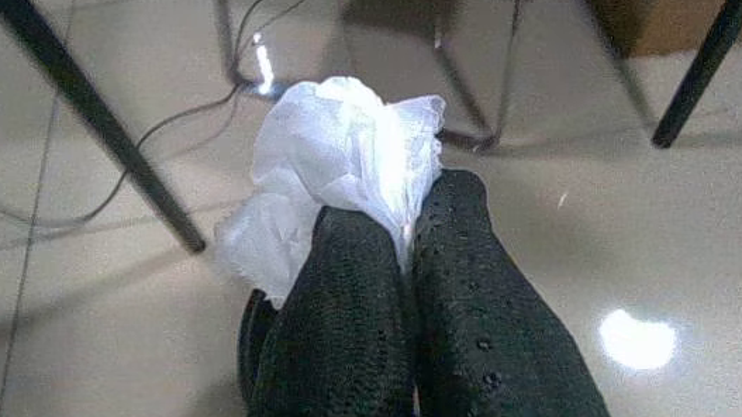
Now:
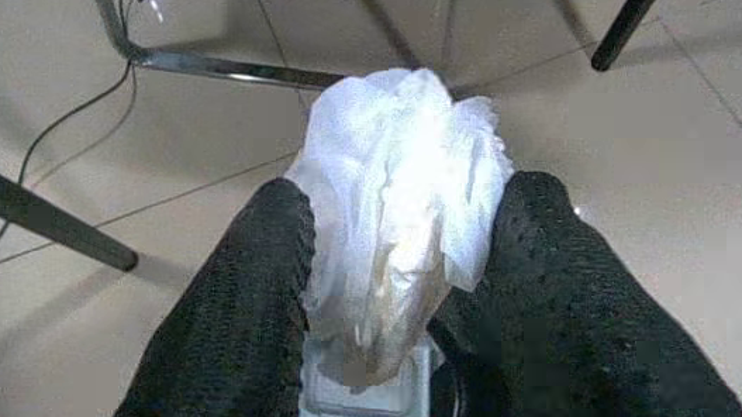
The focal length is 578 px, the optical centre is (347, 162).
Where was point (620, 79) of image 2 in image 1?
[679, 157]
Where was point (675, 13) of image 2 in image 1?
[741, 106]
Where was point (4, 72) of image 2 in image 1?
[137, 84]
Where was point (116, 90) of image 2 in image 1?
[218, 108]
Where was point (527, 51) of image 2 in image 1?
[587, 122]
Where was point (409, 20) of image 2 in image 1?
[480, 84]
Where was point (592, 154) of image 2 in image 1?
[639, 220]
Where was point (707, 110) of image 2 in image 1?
out of view
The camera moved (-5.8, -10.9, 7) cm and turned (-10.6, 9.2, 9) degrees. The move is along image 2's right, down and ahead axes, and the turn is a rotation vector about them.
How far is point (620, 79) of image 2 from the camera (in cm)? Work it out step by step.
Same point in image 1: (679, 157)
Lens distortion: small
Corrected for the turn = (679, 157) rotated by (10.6, -9.2, -9) degrees = (559, 10)
Shift in y = 10 − 79 = -69 px
Pixels from centre = 10 − 162 = -152 px
Depth = (focal length × move down − pixels from centre × move ahead) / shift = (578 × (-10.9) − (-152) × 7) / (-69) = (-6300.2 − (-1064)) / (-69) = -5236.2 / (-69) = 75.9 cm
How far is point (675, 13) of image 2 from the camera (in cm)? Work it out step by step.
Same point in image 1: (741, 106)
Lens distortion: small
Corrected for the turn = (741, 106) rotated by (10.6, -9.2, -9) degrees = (610, -47)
Shift in x = 610 − 675 = -65 px
Pixels from centre = 610 − 347 = 263 px
Depth = (focal length × move right − pixels from centre × move ahead) / shift = (578 × (-5.8) − 263 × 7) / (-65) = (-3352.4 − 1841) / (-65) = -5193.4 / (-65) = 79.9 cm
